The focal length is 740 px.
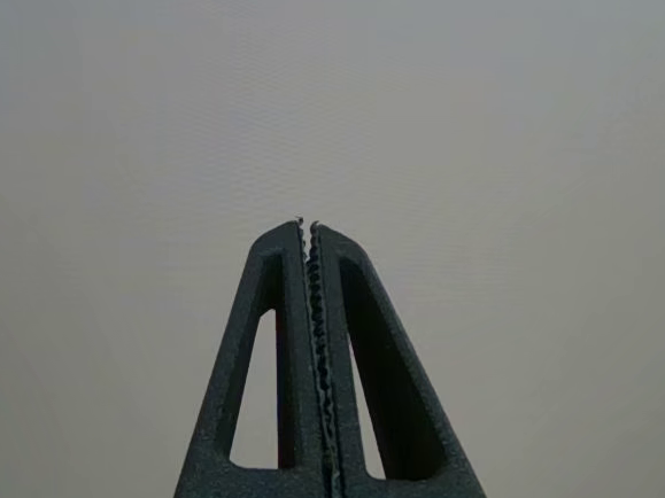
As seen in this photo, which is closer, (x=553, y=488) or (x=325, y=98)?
(x=325, y=98)

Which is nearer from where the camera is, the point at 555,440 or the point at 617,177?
the point at 617,177

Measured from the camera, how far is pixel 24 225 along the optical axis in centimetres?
51.2

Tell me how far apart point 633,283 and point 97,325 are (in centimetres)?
40.1

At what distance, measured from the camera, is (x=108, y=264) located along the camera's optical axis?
1.745ft

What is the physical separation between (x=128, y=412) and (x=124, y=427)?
0.069 ft

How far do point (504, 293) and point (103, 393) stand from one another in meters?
0.337

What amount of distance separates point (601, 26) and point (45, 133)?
34.7 centimetres

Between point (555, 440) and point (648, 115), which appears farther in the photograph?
point (555, 440)

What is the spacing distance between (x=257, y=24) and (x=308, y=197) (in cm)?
12.2

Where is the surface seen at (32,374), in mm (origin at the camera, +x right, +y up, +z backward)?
(-254, -107, -594)

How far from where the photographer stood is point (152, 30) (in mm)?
439

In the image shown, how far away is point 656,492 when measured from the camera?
0.695 meters

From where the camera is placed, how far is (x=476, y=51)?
456 mm

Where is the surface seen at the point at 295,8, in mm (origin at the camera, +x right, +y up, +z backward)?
(-22, 140, -437)

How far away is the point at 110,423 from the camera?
2.073ft

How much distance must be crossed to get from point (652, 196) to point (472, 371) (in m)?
0.186

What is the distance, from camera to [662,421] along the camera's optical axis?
63.9 centimetres

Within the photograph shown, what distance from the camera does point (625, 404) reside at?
0.626 meters

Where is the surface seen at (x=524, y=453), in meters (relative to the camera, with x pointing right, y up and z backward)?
(0.166, -0.180, -0.661)

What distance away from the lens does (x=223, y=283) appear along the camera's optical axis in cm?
54.6
